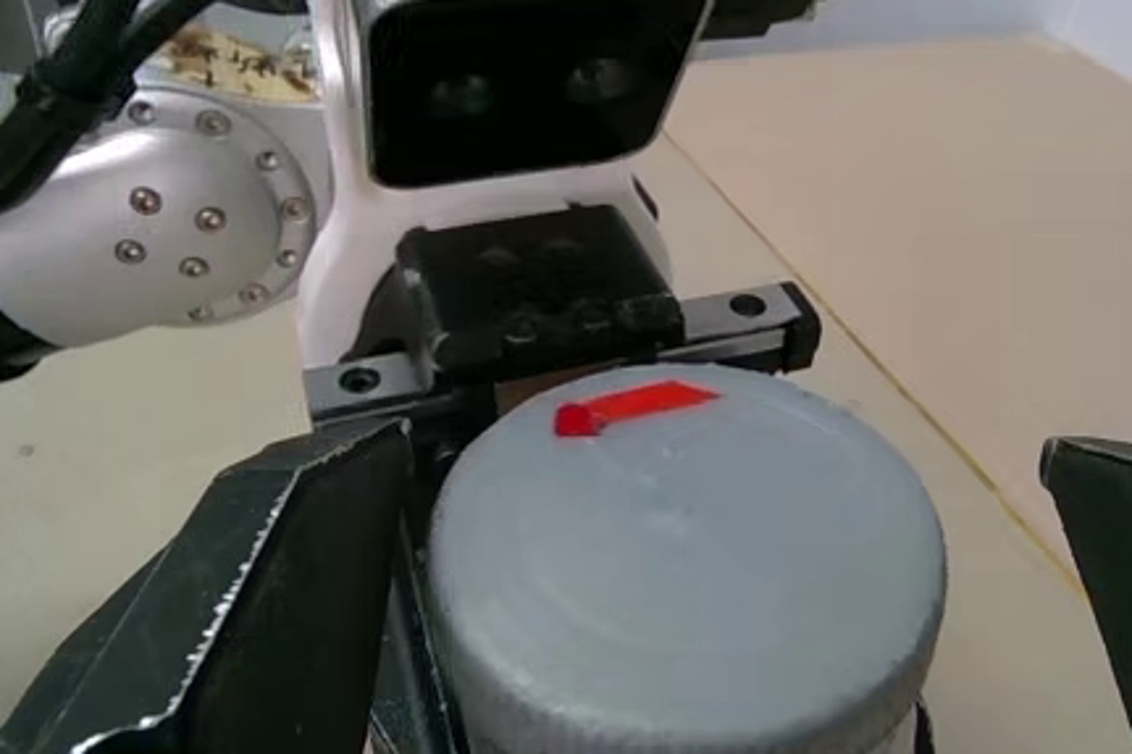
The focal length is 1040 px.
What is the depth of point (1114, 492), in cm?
8.9
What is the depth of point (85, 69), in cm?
14.0
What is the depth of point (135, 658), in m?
0.060
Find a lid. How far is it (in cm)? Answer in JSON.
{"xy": [692, 584], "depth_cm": 8.7}
